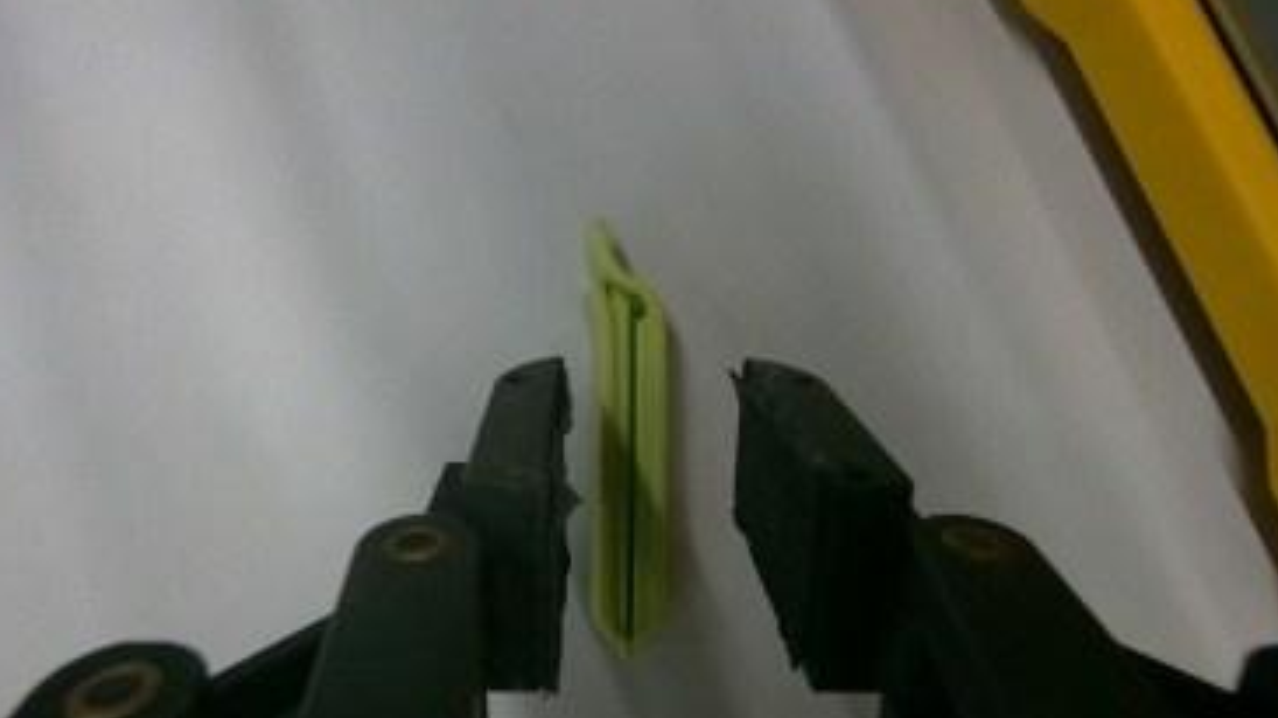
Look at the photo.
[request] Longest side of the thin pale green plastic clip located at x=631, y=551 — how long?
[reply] About 6.1 centimetres.
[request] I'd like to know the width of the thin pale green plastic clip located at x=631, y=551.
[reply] About 1.1 centimetres.
